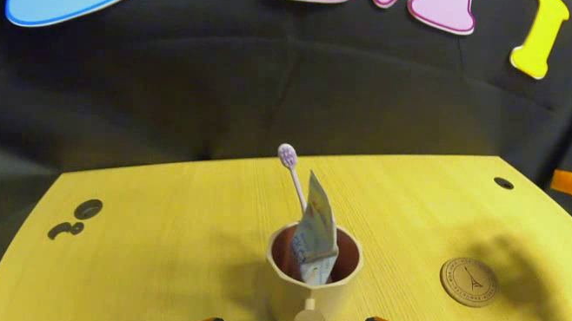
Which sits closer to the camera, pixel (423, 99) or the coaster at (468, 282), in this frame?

the coaster at (468, 282)

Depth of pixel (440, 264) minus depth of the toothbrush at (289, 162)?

about 6.4 cm

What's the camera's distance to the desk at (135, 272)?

about 27.0 cm

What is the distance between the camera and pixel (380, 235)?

about 35.3 cm

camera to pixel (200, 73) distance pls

about 36.4 cm

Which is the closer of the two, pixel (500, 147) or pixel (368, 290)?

pixel (368, 290)

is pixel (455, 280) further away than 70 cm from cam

no

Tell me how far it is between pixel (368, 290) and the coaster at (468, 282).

about 14.3 cm

